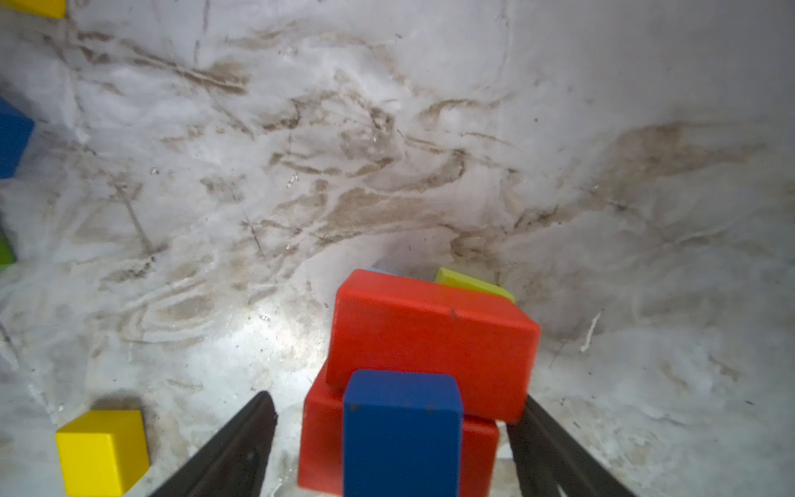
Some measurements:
Should I advise someone starting from the blue block seen at x=404, y=409 to search to the left in the image for the yellow cube seen at x=100, y=442?
Answer:
Yes.
Seen from the reverse side of a transparent slide of this photo, which side of the blue block seen at x=404, y=409 is the yellow cube seen at x=100, y=442 on: left or right?
Answer:
Right.
Were the two exactly the same model, which would appear bigger in this gripper's view, the blue block seen at x=404, y=409 or the yellow wedge-shaped block seen at x=451, y=278?
Answer:
The blue block.
If you index the photo as a matrix with rows counted from the top, does the blue block seen at x=404, y=409 sit in an earlier row than the yellow wedge-shaped block seen at x=451, y=278?
Answer:
No.
If a ripple spread out evenly in all directions from the camera, which object would it pass second, the blue block seen at x=404, y=409 or the yellow cube seen at x=100, y=442?
Answer:
The yellow cube.
If you swept your eyes down from the top edge of the picture, which of the yellow wedge-shaped block seen at x=451, y=278 or the blue block seen at x=404, y=409 would you come to first?
Answer:
The yellow wedge-shaped block.
